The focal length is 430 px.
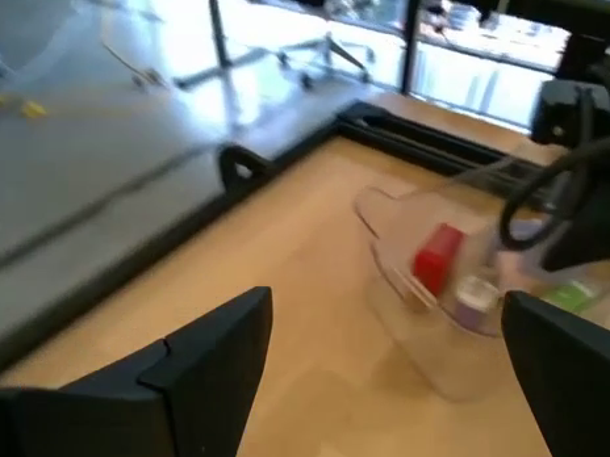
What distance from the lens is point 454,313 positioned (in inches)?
14.64

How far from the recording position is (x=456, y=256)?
0.398 m

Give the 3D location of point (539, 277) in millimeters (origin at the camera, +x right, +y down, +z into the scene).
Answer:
(213, 45, 365)

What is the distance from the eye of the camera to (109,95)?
8.728ft

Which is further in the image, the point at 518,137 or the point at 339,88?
the point at 339,88

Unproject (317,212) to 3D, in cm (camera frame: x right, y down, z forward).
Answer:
(1.6, -1.9, 50.0)

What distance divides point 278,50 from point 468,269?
2.982 meters

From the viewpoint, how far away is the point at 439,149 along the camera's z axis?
0.584 m

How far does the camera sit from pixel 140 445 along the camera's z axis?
0.180 ft

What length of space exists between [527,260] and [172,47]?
3334 millimetres

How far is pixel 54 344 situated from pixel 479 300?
363 millimetres

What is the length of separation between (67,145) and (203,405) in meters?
2.512

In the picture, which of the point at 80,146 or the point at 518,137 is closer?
the point at 518,137

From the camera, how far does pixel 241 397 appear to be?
0.286ft

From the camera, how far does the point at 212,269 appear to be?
43.8 centimetres

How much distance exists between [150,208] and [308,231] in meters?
1.539

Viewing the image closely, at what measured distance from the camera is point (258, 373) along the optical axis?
0.318ft

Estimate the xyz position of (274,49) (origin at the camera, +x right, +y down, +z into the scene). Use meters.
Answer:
(-0.216, -1.304, 3.133)

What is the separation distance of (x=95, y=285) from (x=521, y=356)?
400 mm

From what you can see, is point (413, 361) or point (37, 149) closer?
point (413, 361)

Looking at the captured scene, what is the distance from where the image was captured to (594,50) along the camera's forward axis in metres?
0.694

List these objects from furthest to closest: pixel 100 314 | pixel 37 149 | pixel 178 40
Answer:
pixel 178 40 > pixel 37 149 > pixel 100 314

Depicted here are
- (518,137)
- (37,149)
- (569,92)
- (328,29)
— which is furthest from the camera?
(328,29)
